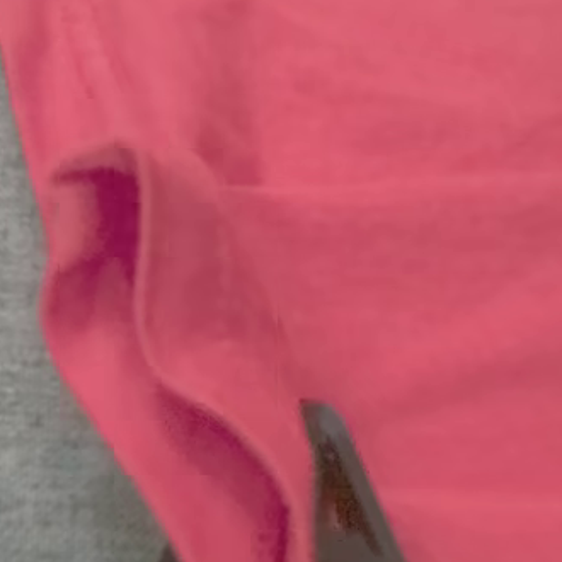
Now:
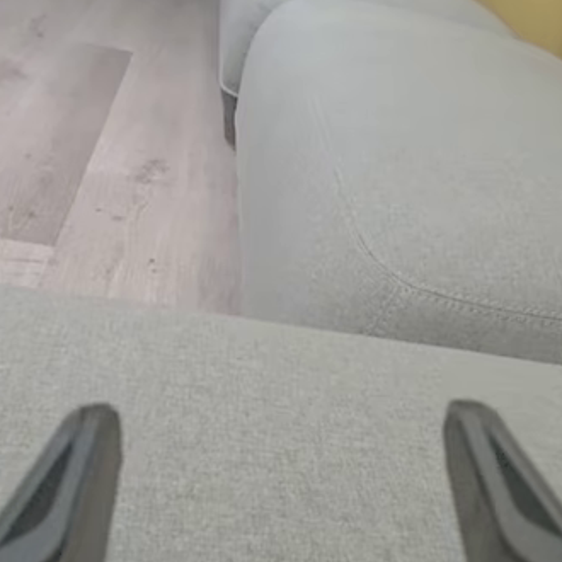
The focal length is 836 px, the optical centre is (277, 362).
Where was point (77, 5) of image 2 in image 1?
out of view
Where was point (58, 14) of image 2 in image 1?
out of view
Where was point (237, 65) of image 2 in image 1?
out of view
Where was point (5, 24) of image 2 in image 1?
out of view
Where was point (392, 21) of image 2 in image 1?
out of view
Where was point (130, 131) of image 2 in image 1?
out of view
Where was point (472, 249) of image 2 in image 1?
out of view
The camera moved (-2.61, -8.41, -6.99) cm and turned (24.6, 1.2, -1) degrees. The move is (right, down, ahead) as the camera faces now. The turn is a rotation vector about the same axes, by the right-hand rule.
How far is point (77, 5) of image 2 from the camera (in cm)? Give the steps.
Match in image 1: out of view, so can't triangulate
Depth by eye ≈ 256.3 cm
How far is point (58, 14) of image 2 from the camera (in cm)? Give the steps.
Match in image 1: out of view, so can't triangulate
Depth by eye ≈ 239.7 cm
